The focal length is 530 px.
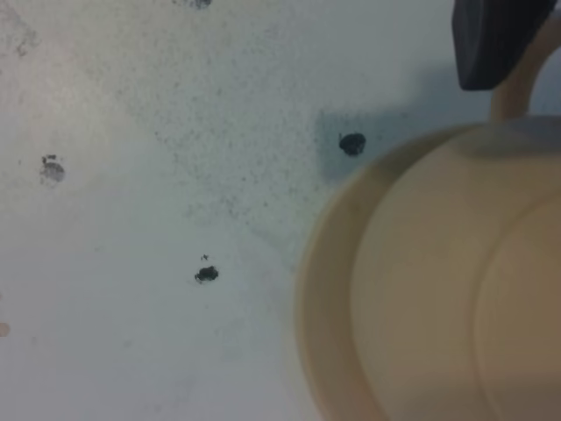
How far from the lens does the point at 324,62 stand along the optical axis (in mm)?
167

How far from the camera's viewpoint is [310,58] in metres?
0.17

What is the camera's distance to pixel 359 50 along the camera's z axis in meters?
0.17

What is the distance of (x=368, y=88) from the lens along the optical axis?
0.544ft

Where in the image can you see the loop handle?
(517,84)

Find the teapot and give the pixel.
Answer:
[438,289]
